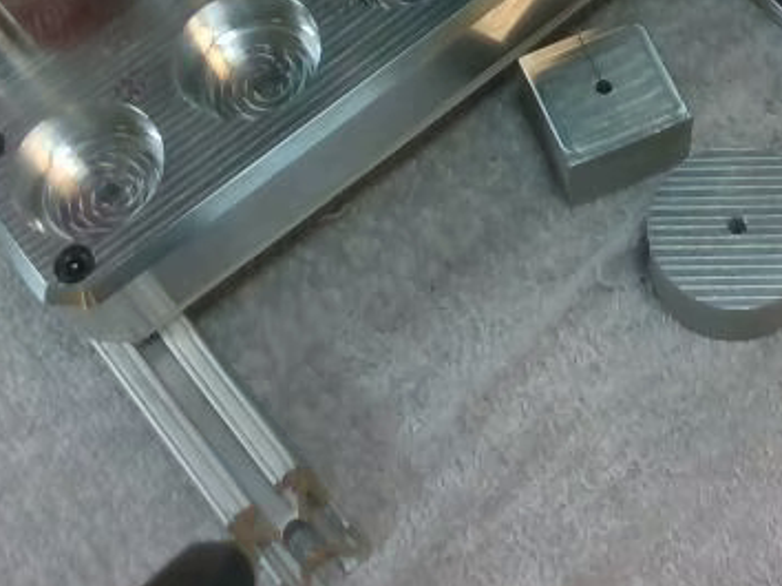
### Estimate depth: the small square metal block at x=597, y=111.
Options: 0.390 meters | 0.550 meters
0.390 meters

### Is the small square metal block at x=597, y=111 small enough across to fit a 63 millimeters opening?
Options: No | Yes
Yes

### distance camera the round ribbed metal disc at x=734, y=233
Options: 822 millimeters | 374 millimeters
374 millimeters

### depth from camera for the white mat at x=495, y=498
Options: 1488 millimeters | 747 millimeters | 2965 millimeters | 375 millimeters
375 millimeters

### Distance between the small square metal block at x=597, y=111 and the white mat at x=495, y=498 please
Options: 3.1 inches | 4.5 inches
4.5 inches

